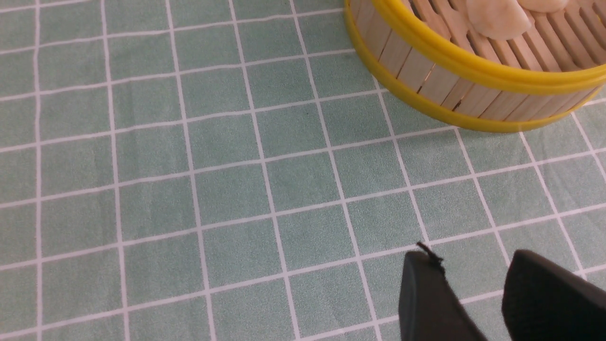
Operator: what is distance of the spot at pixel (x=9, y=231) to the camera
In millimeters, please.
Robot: 266 mm.
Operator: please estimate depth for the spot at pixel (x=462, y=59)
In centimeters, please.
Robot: 25.8 cm.
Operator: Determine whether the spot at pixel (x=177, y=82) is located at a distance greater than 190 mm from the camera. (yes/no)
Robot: Yes.
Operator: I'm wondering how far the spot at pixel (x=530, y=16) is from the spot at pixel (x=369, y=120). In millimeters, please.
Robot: 138 mm.
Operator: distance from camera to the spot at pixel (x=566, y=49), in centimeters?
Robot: 30.8 cm.
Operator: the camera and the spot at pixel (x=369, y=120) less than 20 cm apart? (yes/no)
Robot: No.
